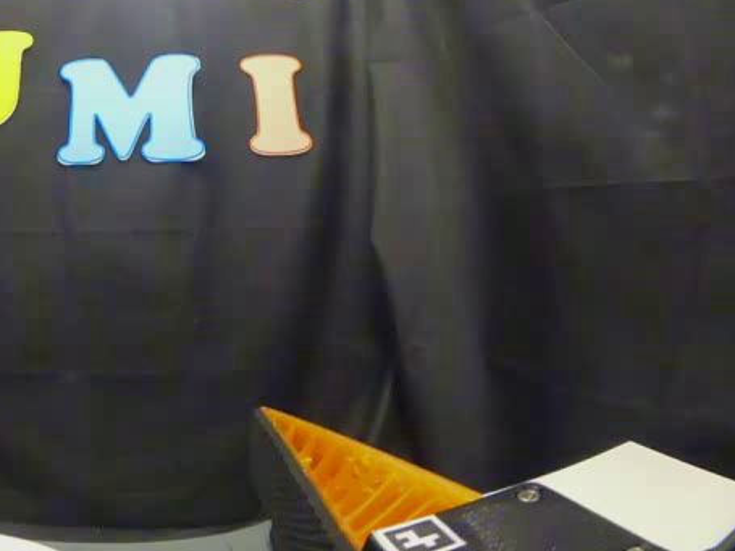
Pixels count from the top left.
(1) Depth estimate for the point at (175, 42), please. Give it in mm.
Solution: Close to 1191 mm.
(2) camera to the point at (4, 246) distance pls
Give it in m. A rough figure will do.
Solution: I'd say 1.01 m.
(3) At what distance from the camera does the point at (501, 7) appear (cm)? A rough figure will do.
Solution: About 101 cm.
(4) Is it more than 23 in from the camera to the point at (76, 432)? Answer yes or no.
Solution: Yes.
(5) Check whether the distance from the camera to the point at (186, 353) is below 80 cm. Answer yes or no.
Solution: No.
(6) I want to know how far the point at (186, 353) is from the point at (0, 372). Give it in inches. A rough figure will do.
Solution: 18 in or so.
